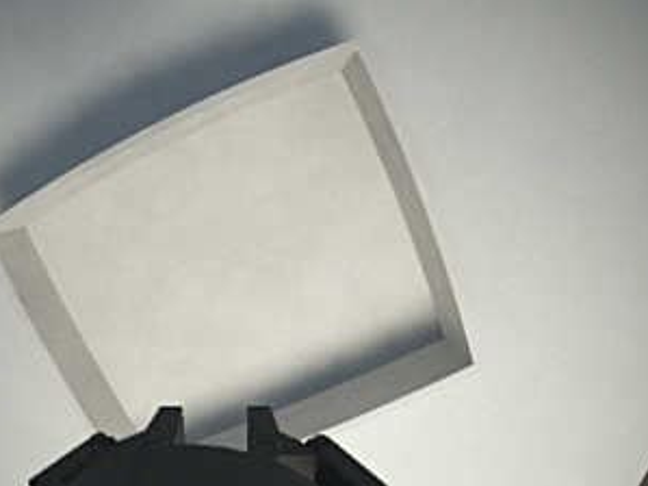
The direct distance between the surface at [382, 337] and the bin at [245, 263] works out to 0.13 metres.
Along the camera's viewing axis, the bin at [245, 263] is 0.35 metres out.
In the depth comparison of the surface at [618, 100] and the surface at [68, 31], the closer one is the surface at [68, 31].
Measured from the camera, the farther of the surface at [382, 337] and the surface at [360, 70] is the surface at [382, 337].
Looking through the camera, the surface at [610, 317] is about 0.41 metres away.
